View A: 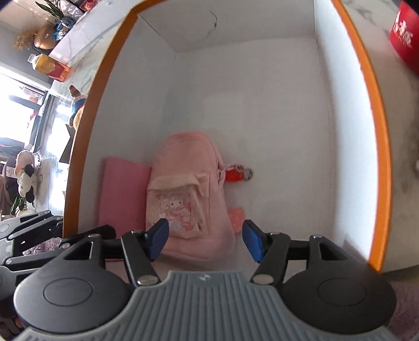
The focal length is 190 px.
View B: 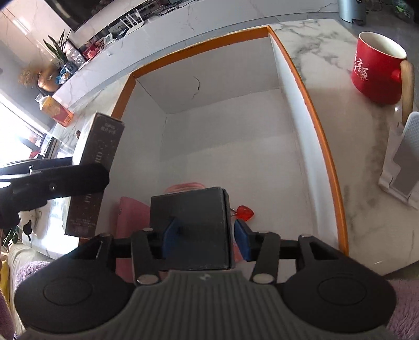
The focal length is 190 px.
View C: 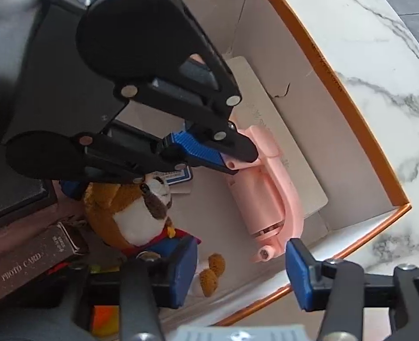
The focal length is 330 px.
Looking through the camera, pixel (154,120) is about 12.2 inches away.
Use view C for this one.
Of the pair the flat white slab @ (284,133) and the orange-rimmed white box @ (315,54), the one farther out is the flat white slab.
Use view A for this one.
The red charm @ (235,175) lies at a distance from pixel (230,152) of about 1.0 inches.
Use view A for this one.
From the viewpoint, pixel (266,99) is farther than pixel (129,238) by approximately 4.3 inches.
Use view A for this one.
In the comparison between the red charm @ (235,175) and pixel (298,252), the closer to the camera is pixel (298,252).
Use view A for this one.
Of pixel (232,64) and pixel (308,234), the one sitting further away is pixel (232,64).
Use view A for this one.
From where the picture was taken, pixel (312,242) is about 3.1 inches away.
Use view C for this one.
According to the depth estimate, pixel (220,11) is 10.8 inches from the camera.
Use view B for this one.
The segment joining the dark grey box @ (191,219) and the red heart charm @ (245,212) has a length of 3.6 inches.
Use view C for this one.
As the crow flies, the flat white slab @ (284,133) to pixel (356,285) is 8.6 inches.
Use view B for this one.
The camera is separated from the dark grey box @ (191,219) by 5.2 inches.
